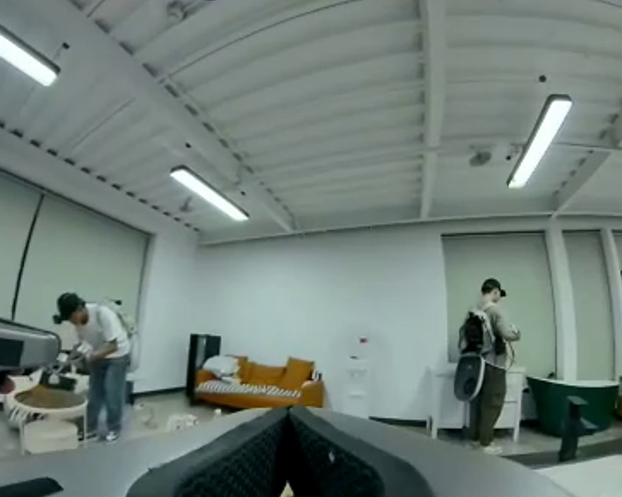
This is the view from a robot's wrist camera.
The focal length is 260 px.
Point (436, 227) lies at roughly 3.360 metres from the camera.
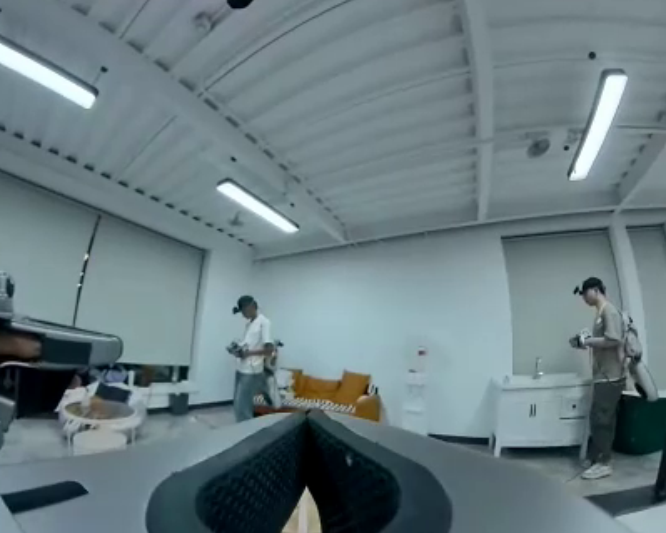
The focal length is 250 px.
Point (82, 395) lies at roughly 1.625 metres from the camera.
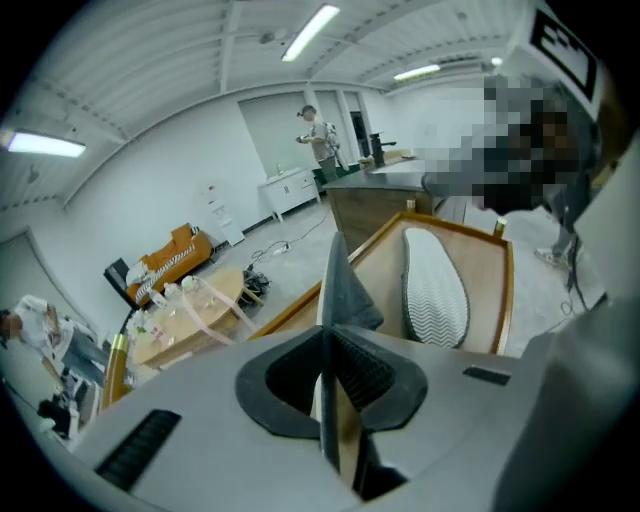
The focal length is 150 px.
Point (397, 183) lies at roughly 0.396 metres from the camera.
